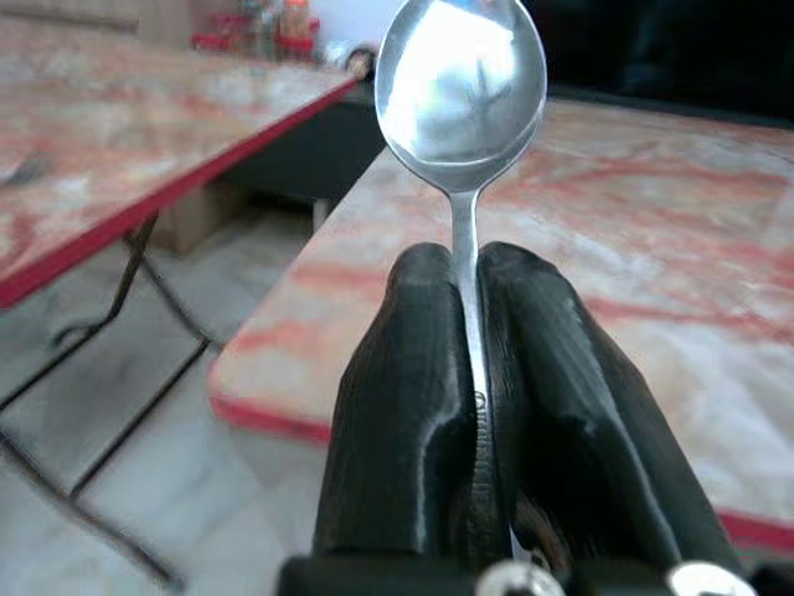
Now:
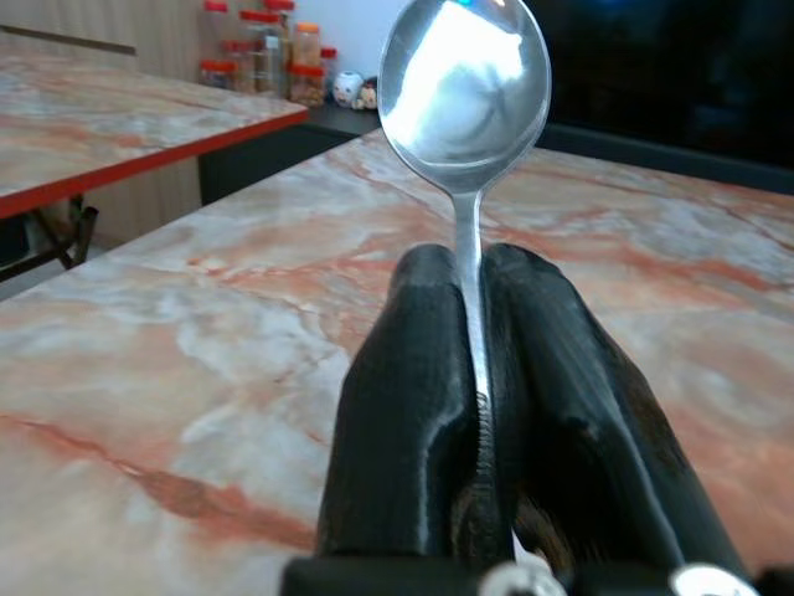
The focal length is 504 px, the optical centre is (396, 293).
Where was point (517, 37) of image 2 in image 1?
moved
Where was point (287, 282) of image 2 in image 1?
[500, 202]
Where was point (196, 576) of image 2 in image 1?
[629, 342]
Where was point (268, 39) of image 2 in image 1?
[262, 15]
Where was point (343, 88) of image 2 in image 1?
[331, 60]
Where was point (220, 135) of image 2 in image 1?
[313, 102]
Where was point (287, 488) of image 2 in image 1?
[630, 305]
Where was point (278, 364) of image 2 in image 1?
[553, 247]
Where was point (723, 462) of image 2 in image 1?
out of view
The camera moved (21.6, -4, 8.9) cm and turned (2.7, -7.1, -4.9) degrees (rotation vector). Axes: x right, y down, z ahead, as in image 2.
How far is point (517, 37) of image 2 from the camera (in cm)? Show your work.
In image 1: it moved, so can't triangulate
Depth by eye ≈ 11.6 cm
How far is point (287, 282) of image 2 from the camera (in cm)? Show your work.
In image 1: (500, 202)
Lens distortion: small
Without the rotation = (500, 202) rotated by (-2.7, 7.1, 4.9) degrees = (573, 236)
Shift in x = 573 - 287 = 286 px
Pixels from centre = 573 - 396 = 177 px
Depth = (focal length * move right - pixels from centre * move ahead) / shift = (504 * 21.6 - 177 * 8.9) / 286 = (10886.4 - 1575.3) / 286 = 9311.1 / 286 = 32.6 cm
